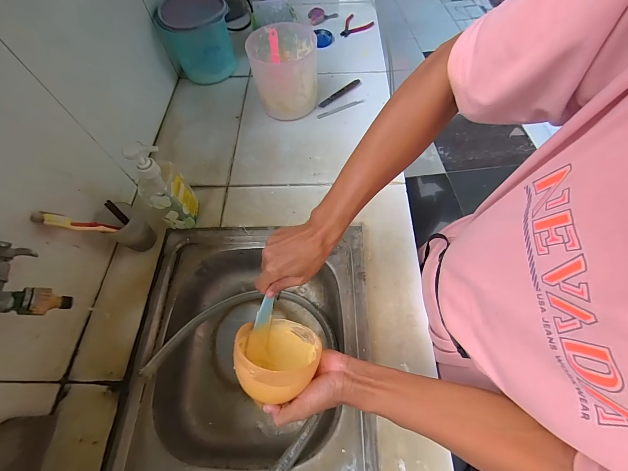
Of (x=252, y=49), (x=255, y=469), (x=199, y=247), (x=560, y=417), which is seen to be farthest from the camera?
(x=252, y=49)

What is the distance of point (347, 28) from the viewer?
904 mm

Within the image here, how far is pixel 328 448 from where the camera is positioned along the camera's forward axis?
0.420 meters

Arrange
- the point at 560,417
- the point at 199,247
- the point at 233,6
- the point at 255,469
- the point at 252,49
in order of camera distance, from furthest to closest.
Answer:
the point at 233,6 → the point at 252,49 → the point at 199,247 → the point at 255,469 → the point at 560,417

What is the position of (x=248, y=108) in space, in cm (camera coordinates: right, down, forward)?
(-17.4, -33.5, 75.0)

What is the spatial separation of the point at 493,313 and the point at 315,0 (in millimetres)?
1139

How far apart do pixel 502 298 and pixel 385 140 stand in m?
0.211

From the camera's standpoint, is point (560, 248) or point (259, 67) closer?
point (560, 248)

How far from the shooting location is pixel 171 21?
0.672 meters

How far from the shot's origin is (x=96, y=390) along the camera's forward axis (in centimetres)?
46.0

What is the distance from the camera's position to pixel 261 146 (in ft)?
2.298

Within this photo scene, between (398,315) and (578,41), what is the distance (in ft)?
1.356

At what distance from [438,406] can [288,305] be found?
1.215 feet

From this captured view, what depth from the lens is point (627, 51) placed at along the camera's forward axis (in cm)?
18.7

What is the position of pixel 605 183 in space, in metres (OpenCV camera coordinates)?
(0.194, -0.035, 0.189)

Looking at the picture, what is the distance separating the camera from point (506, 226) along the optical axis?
0.287 m

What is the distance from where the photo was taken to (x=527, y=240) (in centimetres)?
25.5

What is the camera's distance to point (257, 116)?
29.29 inches

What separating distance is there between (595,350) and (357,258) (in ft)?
1.222

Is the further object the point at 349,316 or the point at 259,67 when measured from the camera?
the point at 259,67

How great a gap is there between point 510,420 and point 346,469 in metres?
0.238

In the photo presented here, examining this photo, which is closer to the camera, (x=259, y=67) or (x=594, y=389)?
(x=594, y=389)

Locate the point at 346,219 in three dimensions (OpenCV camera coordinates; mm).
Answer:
(43, -21, 373)
